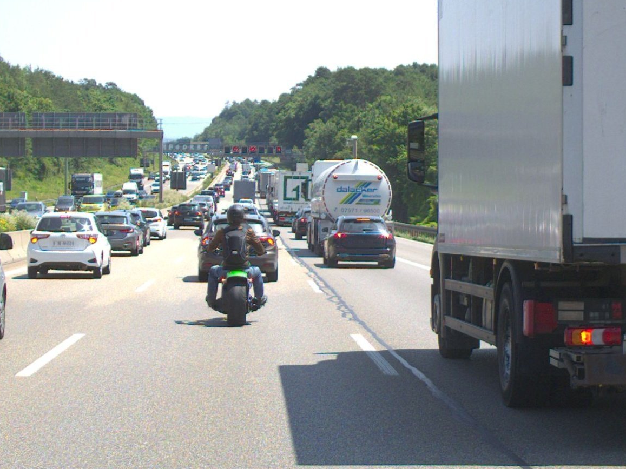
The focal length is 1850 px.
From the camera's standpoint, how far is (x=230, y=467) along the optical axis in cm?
1108

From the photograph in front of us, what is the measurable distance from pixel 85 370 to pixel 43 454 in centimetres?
600

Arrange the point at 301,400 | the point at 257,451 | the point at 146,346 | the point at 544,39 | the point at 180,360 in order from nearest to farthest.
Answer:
1. the point at 257,451
2. the point at 544,39
3. the point at 301,400
4. the point at 180,360
5. the point at 146,346

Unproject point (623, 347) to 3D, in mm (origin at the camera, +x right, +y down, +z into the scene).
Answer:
(1927, 699, 11552)

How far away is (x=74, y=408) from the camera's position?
14.4 metres

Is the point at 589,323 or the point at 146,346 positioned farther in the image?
the point at 146,346

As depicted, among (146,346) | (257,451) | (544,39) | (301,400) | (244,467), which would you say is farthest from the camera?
(146,346)

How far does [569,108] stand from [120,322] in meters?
13.8

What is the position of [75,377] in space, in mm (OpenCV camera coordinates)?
(-2182, 1311, 16967)

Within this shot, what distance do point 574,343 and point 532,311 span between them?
0.75 m

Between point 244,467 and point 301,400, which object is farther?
point 301,400

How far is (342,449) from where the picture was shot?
39.5 ft

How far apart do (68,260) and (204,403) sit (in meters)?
26.3

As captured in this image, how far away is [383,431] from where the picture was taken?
13.0 meters

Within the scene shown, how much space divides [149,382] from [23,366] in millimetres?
2135

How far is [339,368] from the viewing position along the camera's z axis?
18365 mm

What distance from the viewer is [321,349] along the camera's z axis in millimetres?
20818

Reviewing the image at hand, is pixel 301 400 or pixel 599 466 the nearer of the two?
pixel 599 466

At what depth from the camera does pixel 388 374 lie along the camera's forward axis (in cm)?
1777

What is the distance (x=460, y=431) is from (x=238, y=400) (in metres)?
2.58

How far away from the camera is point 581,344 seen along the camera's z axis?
13571 millimetres

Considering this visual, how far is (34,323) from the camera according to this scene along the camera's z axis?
24704mm

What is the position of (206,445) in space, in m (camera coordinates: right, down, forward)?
(-0.70, 1.38, 12.17)
